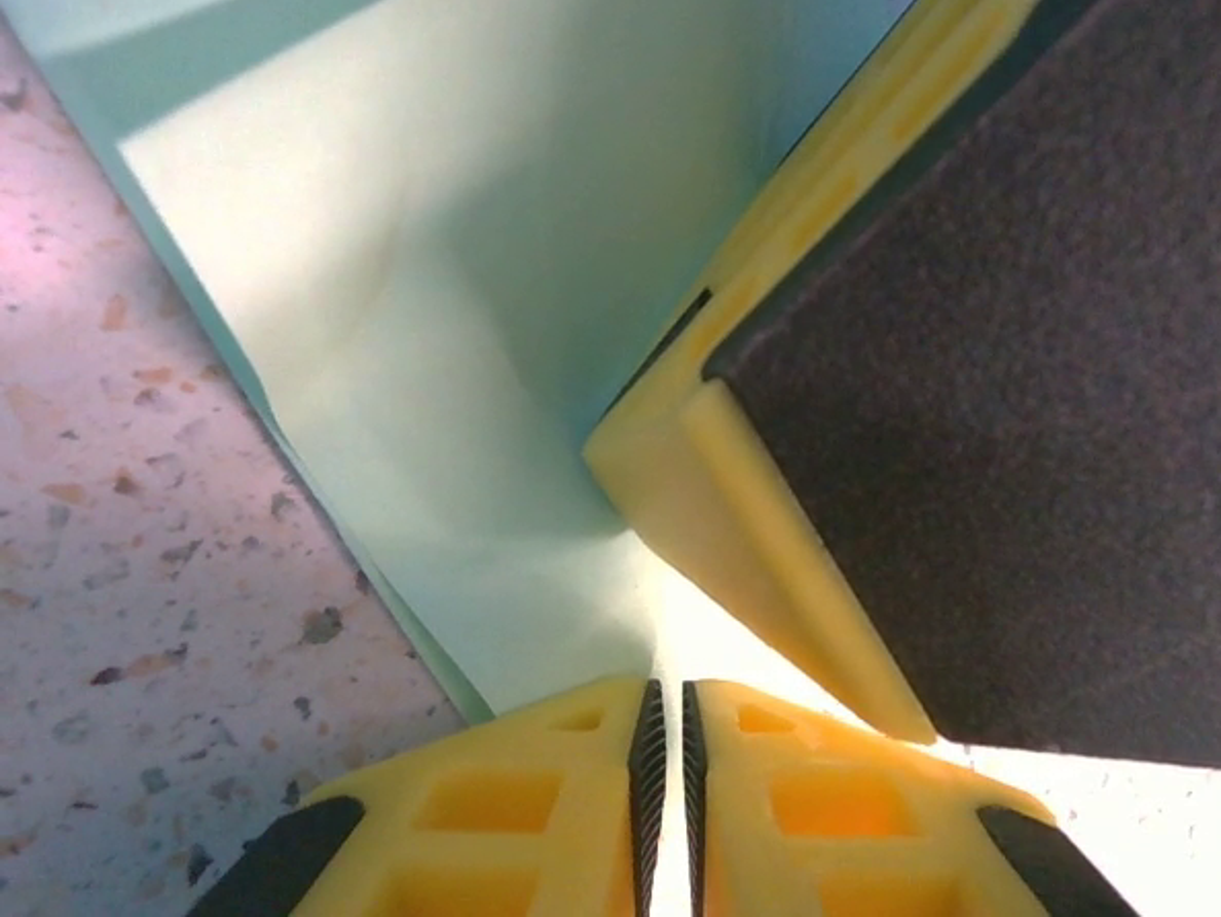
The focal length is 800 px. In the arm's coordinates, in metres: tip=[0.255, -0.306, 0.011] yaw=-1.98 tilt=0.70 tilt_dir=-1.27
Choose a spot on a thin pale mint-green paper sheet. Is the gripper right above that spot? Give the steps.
Thin pale mint-green paper sheet: at (432, 167)
Where the gripper would land: (656, 708)
Gap right in the image ≈ -0.026 m
Gap up in the image ≈ 0.060 m
Image right, in the arm's axes = (cos(yaw), sin(yaw)) = (cos(-1.98), sin(-1.98)) = (-0.398, -0.917)
Image up, in the arm's axes = (-sin(yaw), cos(yaw)) = (0.917, -0.398)
Move = gap right * image right + gap up * image up = -0.026 * (-0.398, -0.917) + 0.060 * (0.917, -0.398) = (0.065, 0.000) m
Target = tip + move = (0.255, -0.306) + (0.065, 0.000) = (0.320, -0.306) m
Distance to move = sqrt(0.065^2 + 0.000^2) = 0.065 m
Lined up (within 0.02 m)? 0.065 >= 0.02, so no
